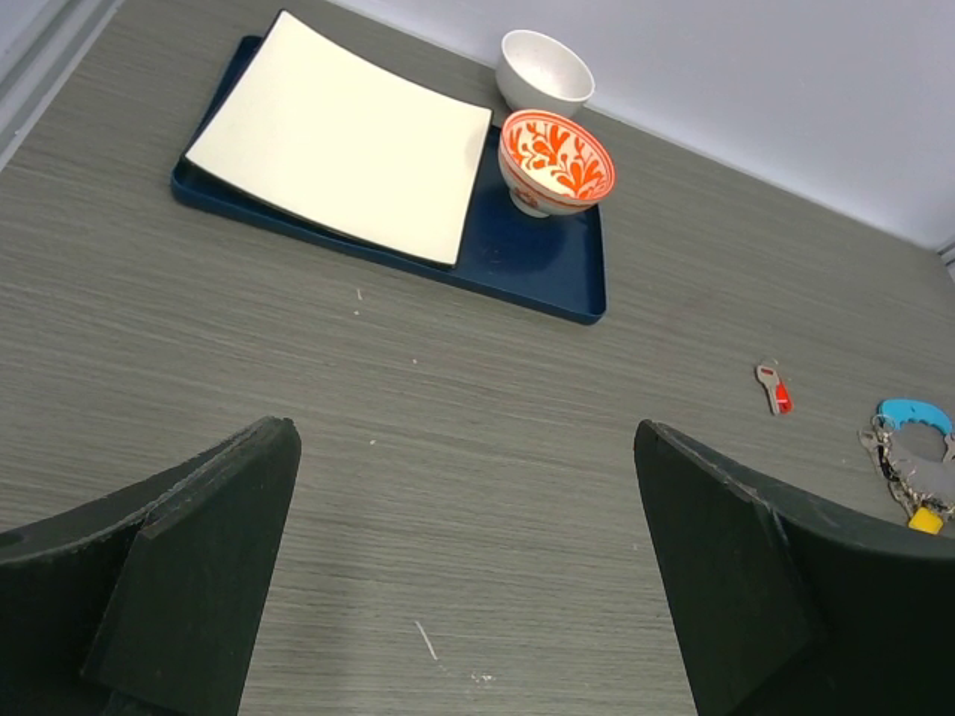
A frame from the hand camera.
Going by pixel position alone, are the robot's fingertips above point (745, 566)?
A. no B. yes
B.

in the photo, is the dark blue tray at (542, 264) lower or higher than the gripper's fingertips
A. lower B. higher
B.

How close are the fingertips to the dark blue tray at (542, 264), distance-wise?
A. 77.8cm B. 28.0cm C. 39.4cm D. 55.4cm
C.

